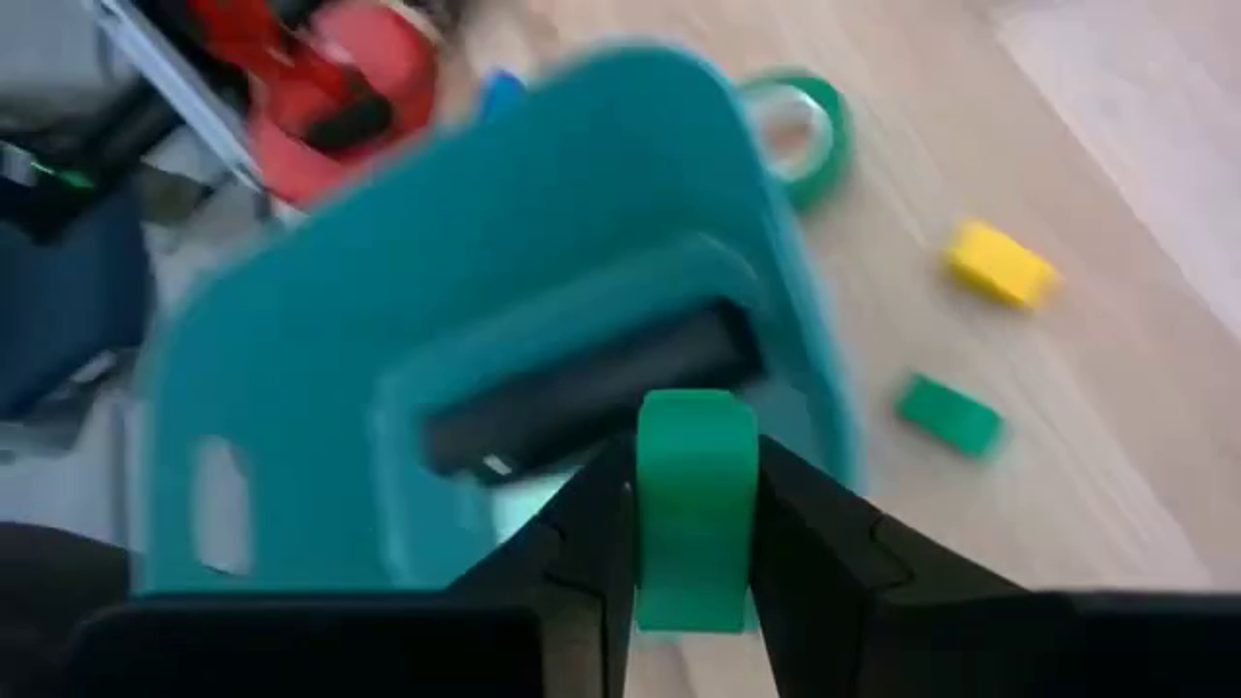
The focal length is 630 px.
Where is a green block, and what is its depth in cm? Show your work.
Position in the image: (693, 508)
Edge pixels: (696, 631), (698, 391)
Apparent size = √((698 − 696)² + (631 − 391)²) = 240 px
Physical size ≈ 3.7 cm
Depth = focal length × physical size ÷ apparent size = 630 × 3.7 ÷ 240 = 9.7 cm
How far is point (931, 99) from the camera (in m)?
0.274
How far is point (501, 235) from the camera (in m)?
0.284
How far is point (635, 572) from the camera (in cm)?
8.9
